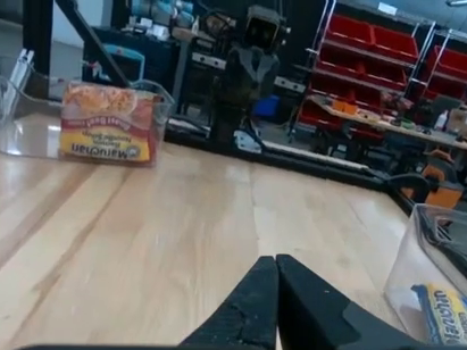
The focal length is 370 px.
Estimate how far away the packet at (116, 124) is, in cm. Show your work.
Actual span ~ 13.2 cm
Edges: (62, 118), (160, 130)
Span in the image = sqrt((160 - 62)**2 + (130 - 118)**2) = 99 px
Distance = focal length * actual span / span in the image = 370 * 13.2 / 99 = 49.3 cm
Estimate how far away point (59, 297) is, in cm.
29.5
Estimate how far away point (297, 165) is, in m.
0.736
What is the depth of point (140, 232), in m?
0.407
